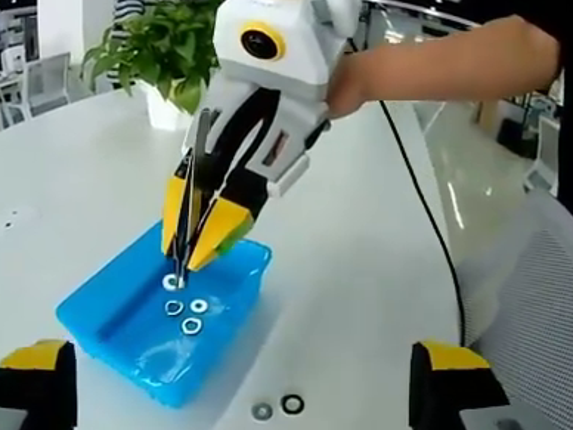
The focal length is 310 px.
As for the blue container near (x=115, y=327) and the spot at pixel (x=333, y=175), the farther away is the spot at pixel (x=333, y=175).
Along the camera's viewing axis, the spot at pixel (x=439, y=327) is 11.5 inches out.
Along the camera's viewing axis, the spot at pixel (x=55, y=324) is 8.8 inches out.
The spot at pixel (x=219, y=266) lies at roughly 12.5 inches from the camera.
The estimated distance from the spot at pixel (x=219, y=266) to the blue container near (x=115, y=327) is 4.9 inches.
